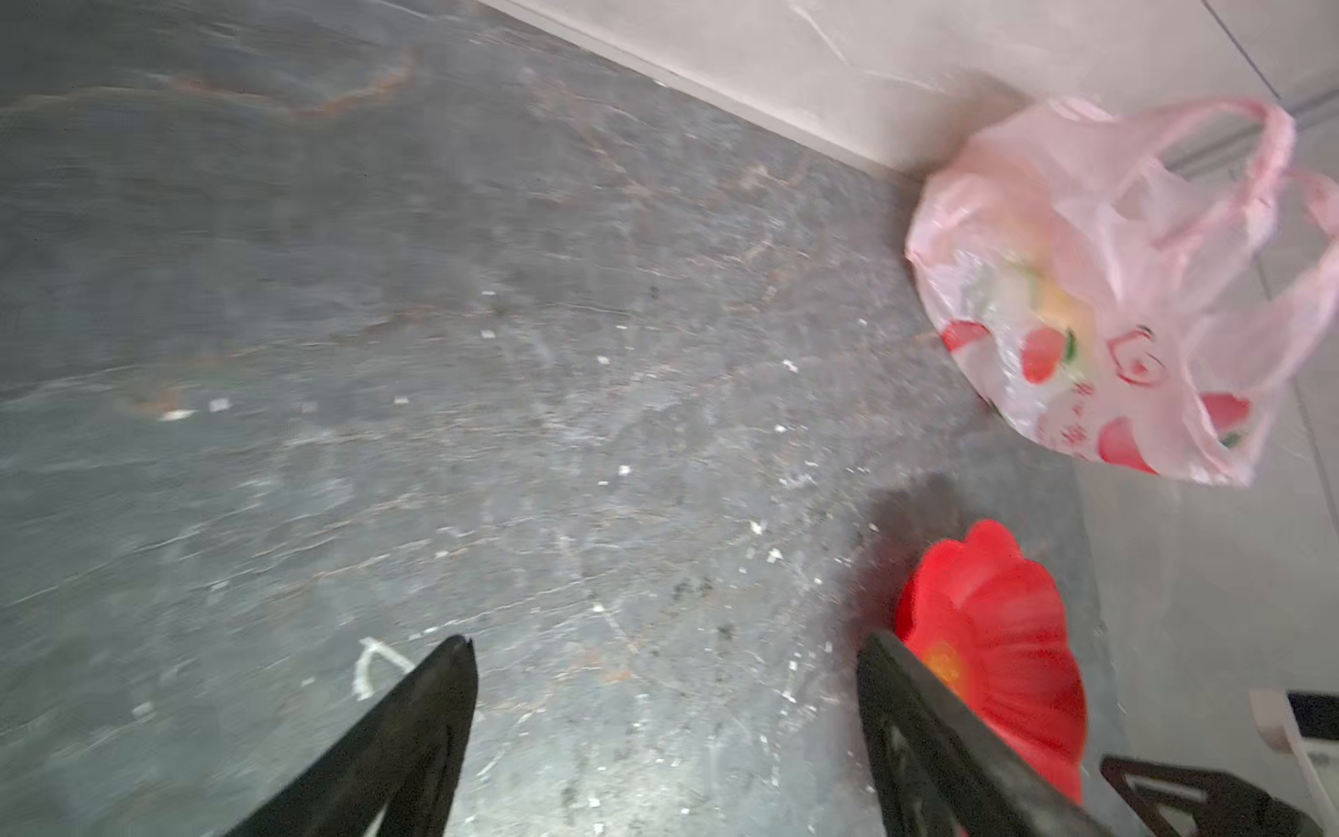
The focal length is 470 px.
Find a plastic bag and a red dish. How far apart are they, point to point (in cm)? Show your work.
Plastic bag: at (1076, 259), depth ≈ 39.9 cm
Red dish: at (978, 608), depth ≈ 43.6 cm
Gap in the image plane ≈ 29.9 cm
Depth gap = 43.6 - 39.9 = 3.7 cm
Straight-line distance = sqrt(gap in the image plane^2 + depth gap^2) = sqrt(29.9^2 + 3.7^2) = 30.1 cm
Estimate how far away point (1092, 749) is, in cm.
49.8
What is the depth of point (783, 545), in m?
0.353
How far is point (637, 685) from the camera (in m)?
0.283
